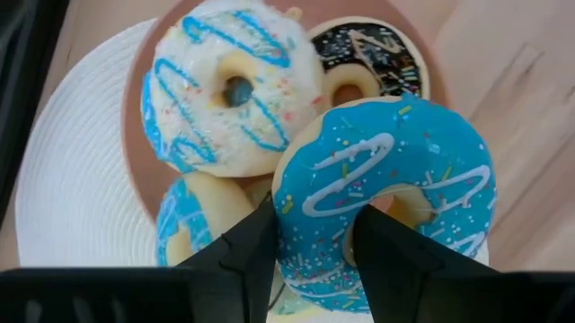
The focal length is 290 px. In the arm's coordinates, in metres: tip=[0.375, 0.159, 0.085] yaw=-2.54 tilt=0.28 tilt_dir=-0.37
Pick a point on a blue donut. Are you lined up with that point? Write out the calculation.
Blue donut: pixel (386, 144)
Going straight down, the gripper lands at: (316, 215)
Gap right in the image: about 0.021 m
Gap up in the image: about 0.028 m
Image right, in the arm's axes = (cos(yaw), sin(yaw)) = (cos(-2.54), sin(-2.54)) = (-0.824, -0.566)
Image up, in the arm's axes = (-sin(yaw), cos(yaw)) = (0.566, -0.824)
Move = gap right * image right + gap up * image up = 0.021 * (-0.824, -0.566) + 0.028 * (0.566, -0.824) = (-0.001, -0.035) m
New position = tip + move = (0.375, 0.159) + (-0.001, -0.035) = (0.374, 0.124) m
Length of the move = sqrt((-0.001)^2 + (-0.035)^2) = 0.035 m
Lined up (within 0.02 m)? 0.035 >= 0.02, so no
